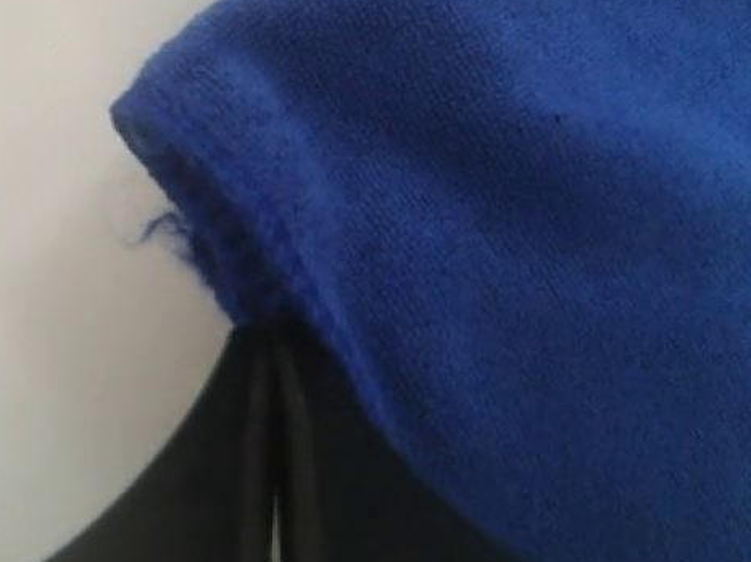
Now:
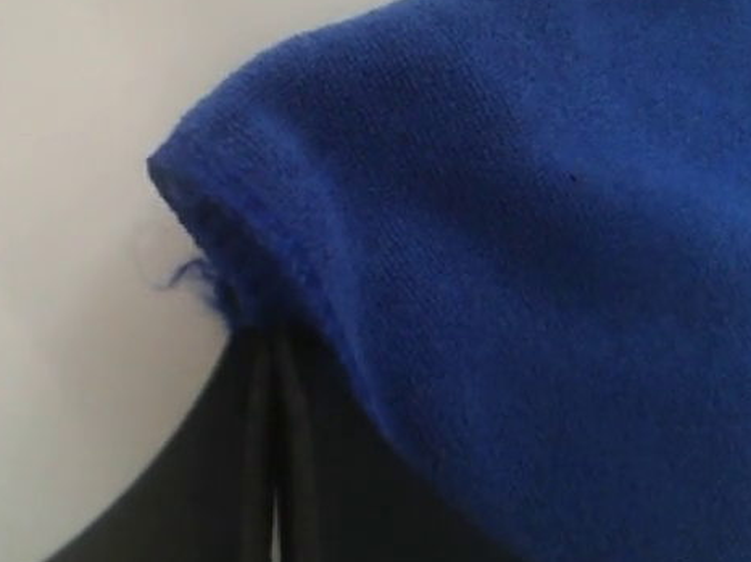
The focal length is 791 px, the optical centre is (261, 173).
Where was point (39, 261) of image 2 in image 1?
[2, 218]
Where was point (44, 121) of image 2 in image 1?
[3, 69]
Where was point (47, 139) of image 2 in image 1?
[7, 88]
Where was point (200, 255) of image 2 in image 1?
[172, 209]
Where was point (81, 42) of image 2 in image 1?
out of view
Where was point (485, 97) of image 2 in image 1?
[473, 37]
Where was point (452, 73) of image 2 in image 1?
[437, 11]
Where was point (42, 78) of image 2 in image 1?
[0, 23]
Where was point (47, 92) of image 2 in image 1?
[6, 38]
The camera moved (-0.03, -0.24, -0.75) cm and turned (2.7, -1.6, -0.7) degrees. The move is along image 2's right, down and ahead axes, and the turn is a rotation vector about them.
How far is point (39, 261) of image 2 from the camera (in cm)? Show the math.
Same point in image 1: (2, 218)
Lens distortion: small
Without the rotation = (2, 218) rotated by (-2.7, 1.6, 0.7) degrees = (25, 252)
Shift in x = 25 − 39 = -14 px
Pixels from centre = 25 − 261 = -236 px
Depth = (focal length × move right − pixels from centre × move ahead) ÷ shift = (791 × (-0.03) − (-236) × (-0.75)) ÷ (-14) = (-23.73 − 177) ÷ (-14) = -200.73 ÷ (-14) = 14.3 cm
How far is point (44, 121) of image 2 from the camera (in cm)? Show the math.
Same point in image 1: (3, 69)
Lens distortion: small
Without the rotation = (3, 69) rotated by (-2.7, 1.6, 0.7) degrees = (30, 104)
Shift in y = 104 − 121 = -17 px
Pixels from centre = 104 − 173 = -69 px
Depth = (focal length × move down − pixels from centre × move ahead) ÷ shift = (791 × (-0.24) − (-69) × (-0.75)) ÷ (-17) = (-189.84 − 51.75) ÷ (-17) = -241.59 ÷ (-17) = 14.2 cm
